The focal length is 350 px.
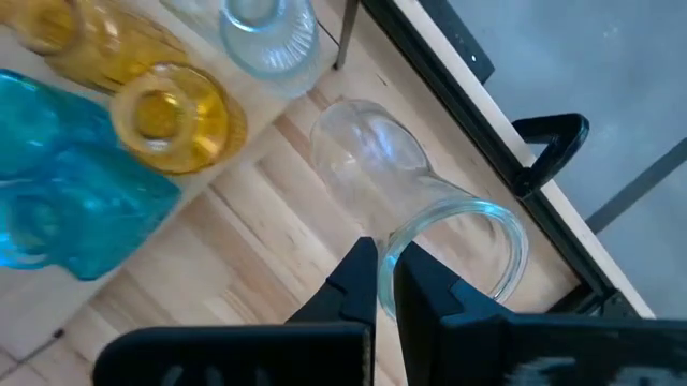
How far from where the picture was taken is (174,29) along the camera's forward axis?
0.937ft

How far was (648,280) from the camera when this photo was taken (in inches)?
52.07

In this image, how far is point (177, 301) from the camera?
1.189 ft

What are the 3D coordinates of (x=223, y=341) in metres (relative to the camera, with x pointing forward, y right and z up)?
(0.035, -0.013, -0.015)

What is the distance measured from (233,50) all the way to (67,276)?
10.22 inches

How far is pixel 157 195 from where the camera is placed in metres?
0.235

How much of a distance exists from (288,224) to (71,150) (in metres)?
0.192

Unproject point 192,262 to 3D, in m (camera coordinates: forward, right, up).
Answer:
(0.358, -0.162, -0.071)

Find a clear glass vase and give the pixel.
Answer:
[413,209]

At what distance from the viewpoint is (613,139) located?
1.241 m

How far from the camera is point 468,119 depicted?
1.117 feet

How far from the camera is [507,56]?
117.5 centimetres

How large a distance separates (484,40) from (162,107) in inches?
47.58

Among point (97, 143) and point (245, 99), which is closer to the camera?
point (97, 143)

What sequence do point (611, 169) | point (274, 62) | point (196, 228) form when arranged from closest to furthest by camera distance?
point (274, 62) < point (196, 228) < point (611, 169)

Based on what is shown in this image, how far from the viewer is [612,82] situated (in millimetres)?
1212

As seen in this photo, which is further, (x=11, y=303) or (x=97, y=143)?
(x=11, y=303)

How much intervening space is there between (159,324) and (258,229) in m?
0.147
